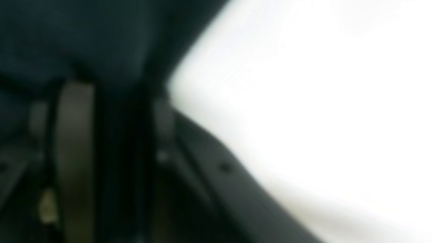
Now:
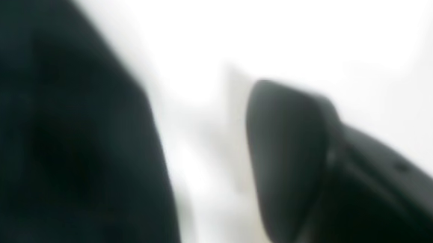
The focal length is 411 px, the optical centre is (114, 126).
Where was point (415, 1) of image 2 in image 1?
out of view
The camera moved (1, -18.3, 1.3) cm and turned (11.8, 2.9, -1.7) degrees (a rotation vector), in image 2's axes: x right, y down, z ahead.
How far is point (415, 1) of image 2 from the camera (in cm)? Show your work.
Match in image 1: out of view, so can't triangulate
Depth by eye ≈ 14.0 cm
